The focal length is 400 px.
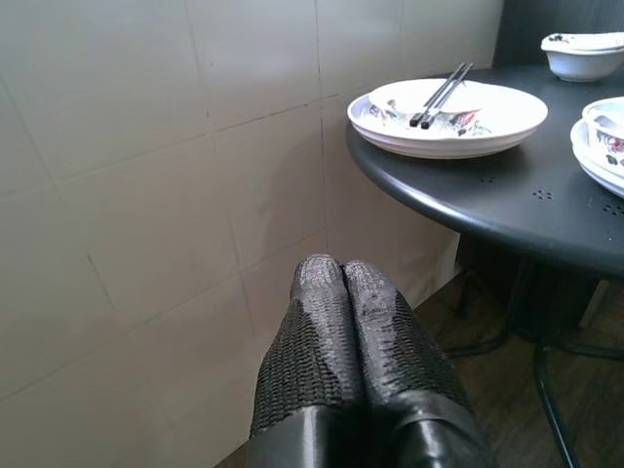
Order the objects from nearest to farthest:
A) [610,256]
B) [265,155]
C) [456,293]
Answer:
[610,256], [265,155], [456,293]

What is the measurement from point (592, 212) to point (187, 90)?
434mm

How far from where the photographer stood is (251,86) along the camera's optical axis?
1.734 feet

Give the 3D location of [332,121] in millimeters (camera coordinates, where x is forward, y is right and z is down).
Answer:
(656, 29, -186)

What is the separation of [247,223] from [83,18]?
33.1 centimetres

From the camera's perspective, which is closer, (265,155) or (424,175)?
(424,175)

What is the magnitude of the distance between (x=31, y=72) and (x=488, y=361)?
1.030 m

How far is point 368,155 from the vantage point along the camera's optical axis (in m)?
0.456

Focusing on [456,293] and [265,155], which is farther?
[456,293]

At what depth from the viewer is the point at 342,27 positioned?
59.1 cm

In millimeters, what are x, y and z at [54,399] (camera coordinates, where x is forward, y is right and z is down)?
(531, -350, 221)

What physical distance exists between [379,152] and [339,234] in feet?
1.149

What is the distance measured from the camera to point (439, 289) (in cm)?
121.2

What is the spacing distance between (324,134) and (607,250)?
1.502 ft

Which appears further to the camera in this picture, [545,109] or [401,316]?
[545,109]

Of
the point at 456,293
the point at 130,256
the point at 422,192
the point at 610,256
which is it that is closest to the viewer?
the point at 610,256

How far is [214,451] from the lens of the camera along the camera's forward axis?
0.843 m

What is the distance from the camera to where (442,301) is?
3.732ft

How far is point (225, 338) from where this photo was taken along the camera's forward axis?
70.4 cm

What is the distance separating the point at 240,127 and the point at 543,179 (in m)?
0.373

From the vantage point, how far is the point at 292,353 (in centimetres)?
6.4

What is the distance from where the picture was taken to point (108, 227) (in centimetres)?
47.9

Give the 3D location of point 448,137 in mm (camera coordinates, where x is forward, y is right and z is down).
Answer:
(386, 130, -94)
